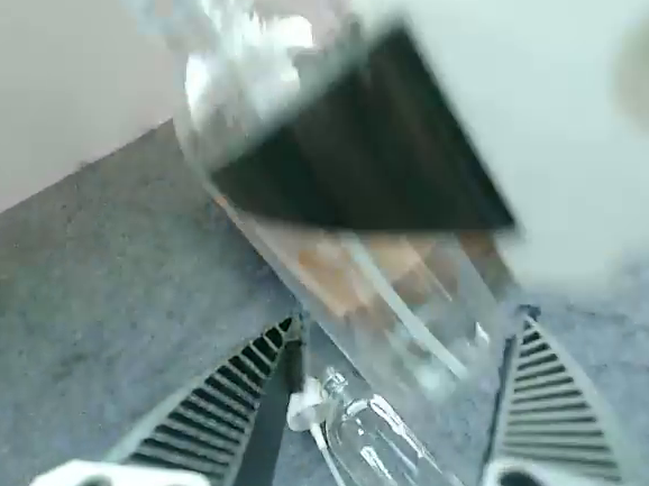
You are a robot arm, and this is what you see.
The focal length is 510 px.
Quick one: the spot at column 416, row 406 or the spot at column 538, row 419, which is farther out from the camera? the spot at column 416, row 406
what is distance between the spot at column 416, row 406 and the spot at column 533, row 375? 16.3 cm
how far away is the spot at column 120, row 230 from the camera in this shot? 38.8 cm
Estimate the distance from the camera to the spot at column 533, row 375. 9.7 cm
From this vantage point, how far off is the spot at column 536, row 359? 10.1 cm
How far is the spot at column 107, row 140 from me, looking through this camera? 45.1 cm
